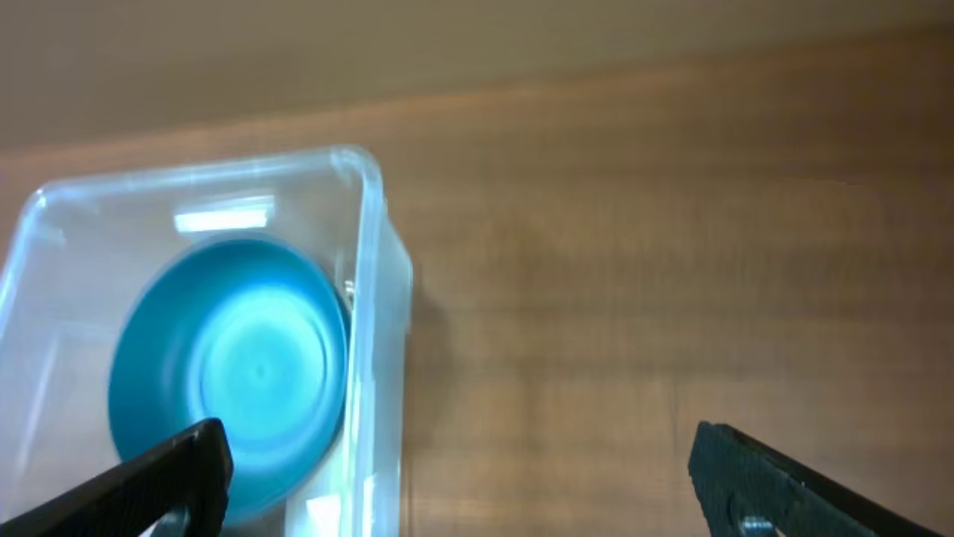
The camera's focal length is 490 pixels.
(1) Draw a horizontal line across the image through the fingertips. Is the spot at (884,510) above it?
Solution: No.
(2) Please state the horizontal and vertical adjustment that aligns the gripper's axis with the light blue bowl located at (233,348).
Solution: The alignment correction needed for the light blue bowl located at (233,348) in the gripper frame is 200 mm to the left and 156 mm down.
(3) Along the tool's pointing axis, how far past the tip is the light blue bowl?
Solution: The approach depth from the fingertips to the light blue bowl is about 262 mm.
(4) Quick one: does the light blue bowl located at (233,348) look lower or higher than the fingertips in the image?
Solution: In the image, the light blue bowl located at (233,348) appears higher than the fingertips.
